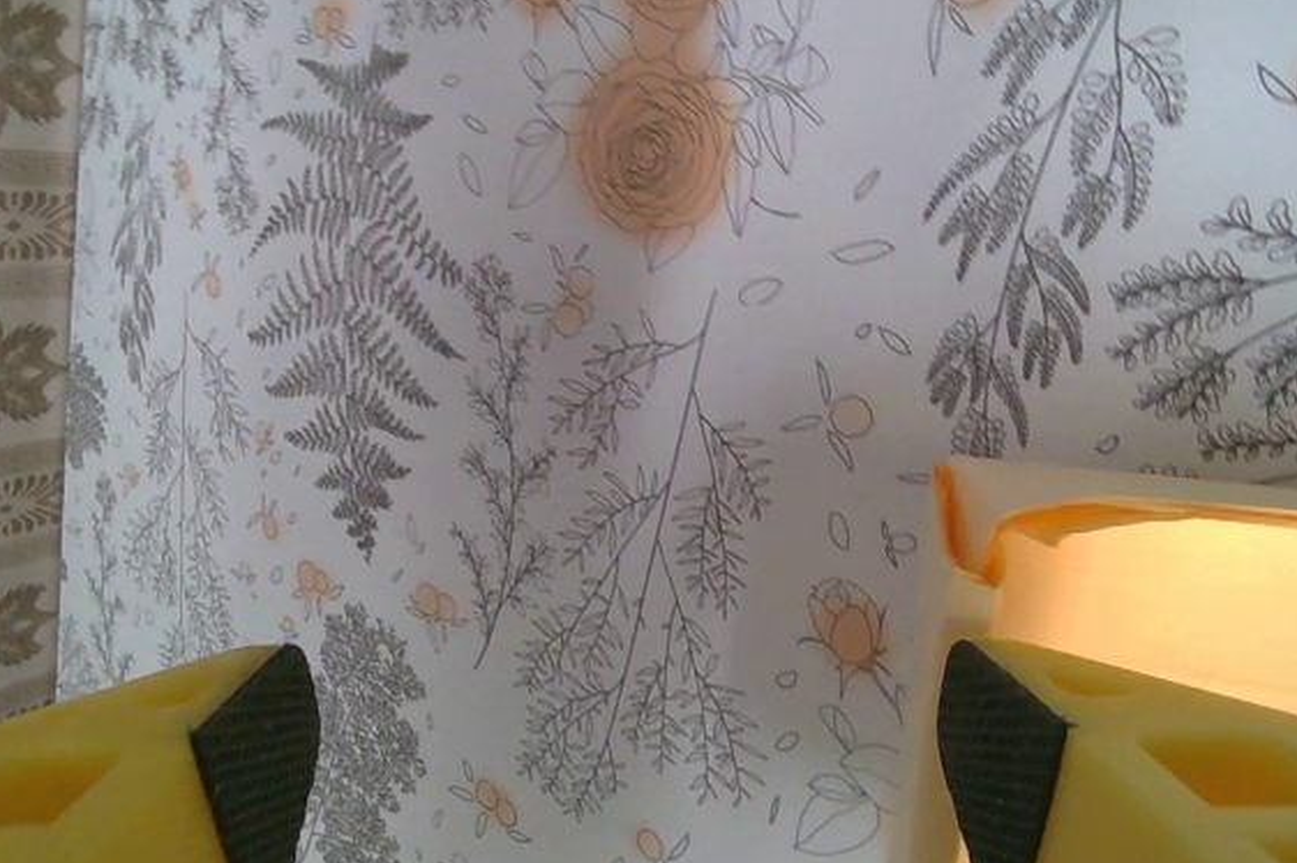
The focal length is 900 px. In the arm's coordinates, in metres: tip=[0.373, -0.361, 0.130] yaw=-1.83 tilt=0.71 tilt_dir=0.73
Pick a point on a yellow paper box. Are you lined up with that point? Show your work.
Yellow paper box: at (1196, 584)
Where the gripper would land if lowered vertically: (939, 480)
Error right in the image ~ 0.046 m
Error up in the image ~ -0.010 m
Image right, in the arm's axes = (cos(yaw), sin(yaw)) = (cos(-1.83), sin(-1.83)) = (-0.256, -0.967)
Image up, in the arm's axes = (-sin(yaw), cos(yaw)) = (0.967, -0.256)
Move = error right * image right + error up * image up = 0.046 * (-0.256, -0.967) + (-0.010) * (0.967, -0.256) = (-0.021, -0.042) m
Goal = tip + move = (0.373, -0.361) + (-0.021, -0.042) = (0.352, -0.403) m
Distance to move = sqrt((-0.021)**2 + (-0.042)**2) = 0.047 m
Lined up (within 0.02 m)? 0.047 >= 0.02, so no
